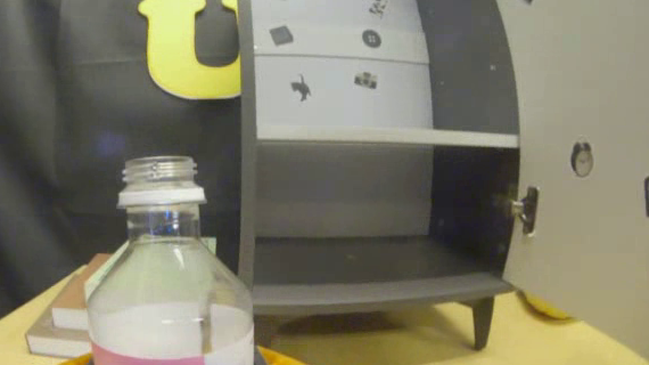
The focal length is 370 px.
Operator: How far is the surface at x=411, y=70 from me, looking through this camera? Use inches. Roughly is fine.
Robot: ~29 in.
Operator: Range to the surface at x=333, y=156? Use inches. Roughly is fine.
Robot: ~26 in.
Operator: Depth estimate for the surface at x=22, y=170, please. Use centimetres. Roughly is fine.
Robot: ~67 cm.
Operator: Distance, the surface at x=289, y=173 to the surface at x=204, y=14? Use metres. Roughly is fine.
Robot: ~0.50 m.
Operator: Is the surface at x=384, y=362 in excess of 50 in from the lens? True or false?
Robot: False.
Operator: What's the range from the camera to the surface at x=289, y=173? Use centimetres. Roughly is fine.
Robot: ~65 cm.
